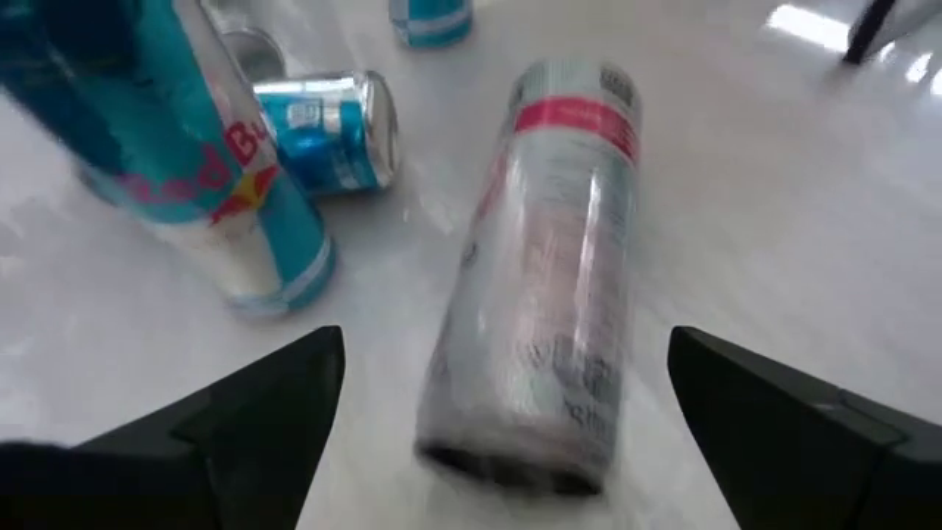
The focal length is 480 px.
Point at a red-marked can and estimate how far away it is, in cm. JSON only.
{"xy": [552, 339], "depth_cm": 12.0}
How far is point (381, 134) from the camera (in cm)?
20.2
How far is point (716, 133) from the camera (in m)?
0.23
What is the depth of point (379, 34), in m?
0.31
